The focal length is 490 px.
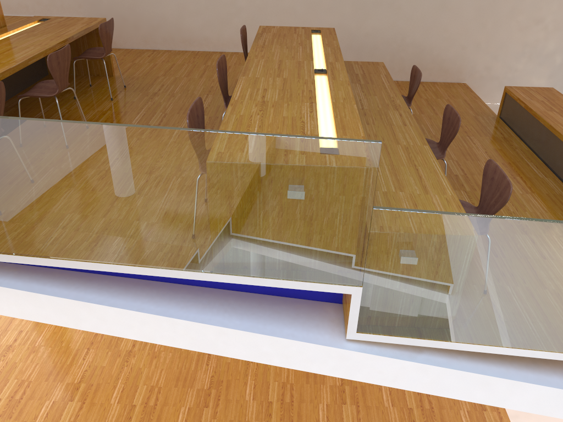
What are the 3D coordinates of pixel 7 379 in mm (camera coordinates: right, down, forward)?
(-2953, 1825, 5263)

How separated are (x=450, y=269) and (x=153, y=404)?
12.7ft

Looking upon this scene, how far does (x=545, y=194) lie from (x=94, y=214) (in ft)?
11.2

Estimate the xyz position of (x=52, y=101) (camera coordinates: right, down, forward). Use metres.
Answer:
(-2.18, -1.05, 4.65)

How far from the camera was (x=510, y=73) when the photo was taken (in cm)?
648

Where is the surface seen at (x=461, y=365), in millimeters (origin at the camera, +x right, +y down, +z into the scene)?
(951, 817, 2583)

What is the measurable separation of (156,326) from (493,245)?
176cm

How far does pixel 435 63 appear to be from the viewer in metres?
6.45

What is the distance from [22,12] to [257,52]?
413 centimetres

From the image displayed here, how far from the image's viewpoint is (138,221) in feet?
7.77

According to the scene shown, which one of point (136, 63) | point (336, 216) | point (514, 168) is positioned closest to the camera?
point (336, 216)

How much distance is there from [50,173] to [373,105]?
2492mm

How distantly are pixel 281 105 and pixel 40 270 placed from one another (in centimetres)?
168

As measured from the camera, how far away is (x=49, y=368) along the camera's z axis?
540 centimetres

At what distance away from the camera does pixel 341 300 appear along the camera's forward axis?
2.86m

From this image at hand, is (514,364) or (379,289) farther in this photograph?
(514,364)

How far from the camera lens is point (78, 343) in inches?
225

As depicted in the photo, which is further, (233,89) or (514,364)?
(233,89)

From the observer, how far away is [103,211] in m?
2.36

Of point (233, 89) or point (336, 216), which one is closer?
point (336, 216)

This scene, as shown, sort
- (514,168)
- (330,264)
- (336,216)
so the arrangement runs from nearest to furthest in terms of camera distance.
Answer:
(336,216) → (330,264) → (514,168)

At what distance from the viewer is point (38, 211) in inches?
94.7

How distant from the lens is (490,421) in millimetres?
4784
